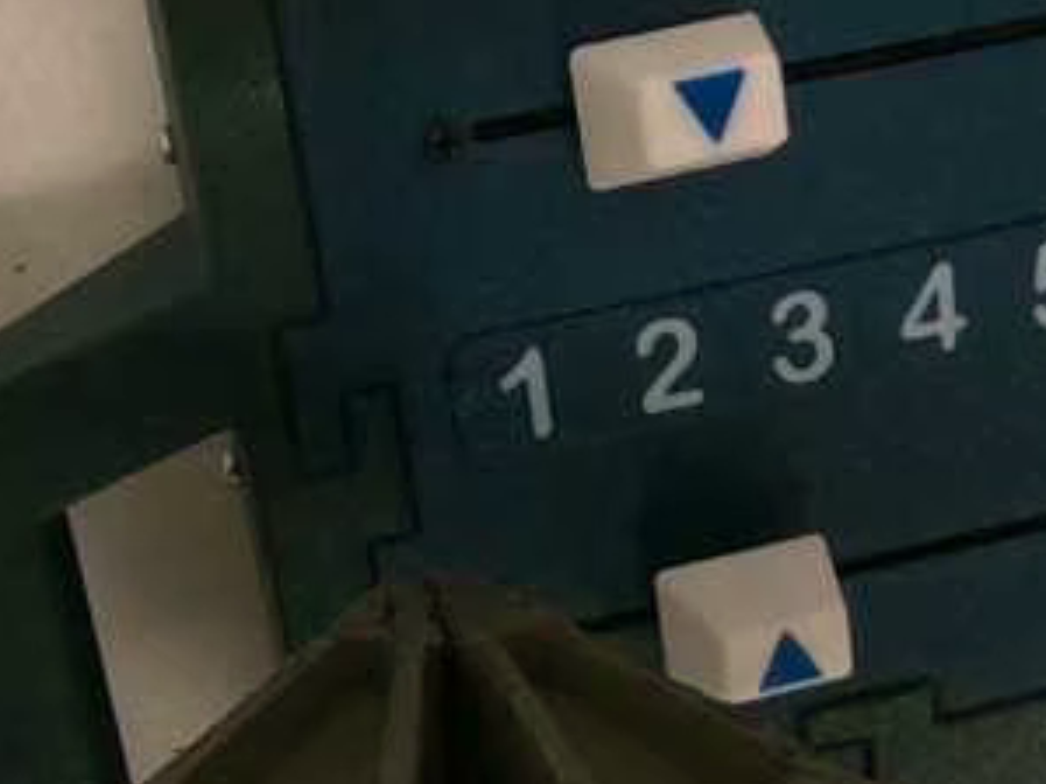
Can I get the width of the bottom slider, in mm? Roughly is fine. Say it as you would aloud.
Twenty millimetres
